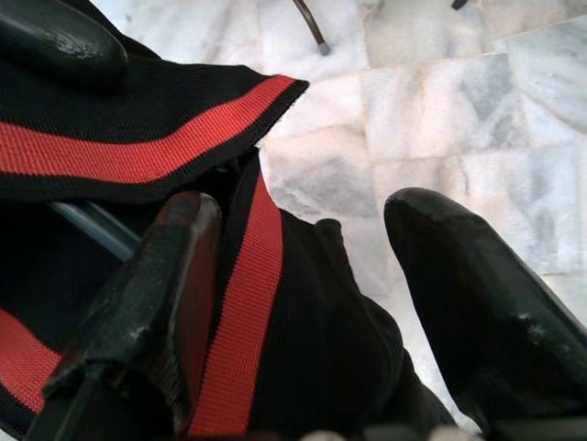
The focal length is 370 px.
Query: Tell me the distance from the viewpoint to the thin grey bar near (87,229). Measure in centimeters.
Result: 9.1 cm.
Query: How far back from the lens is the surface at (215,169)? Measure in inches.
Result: 4.6 in.
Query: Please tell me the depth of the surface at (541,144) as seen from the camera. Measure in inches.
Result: 31.5 in.
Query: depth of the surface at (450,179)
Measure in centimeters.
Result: 81.1 cm.
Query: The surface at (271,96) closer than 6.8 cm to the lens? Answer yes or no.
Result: No.
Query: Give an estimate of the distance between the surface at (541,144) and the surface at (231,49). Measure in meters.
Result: 0.810 m.
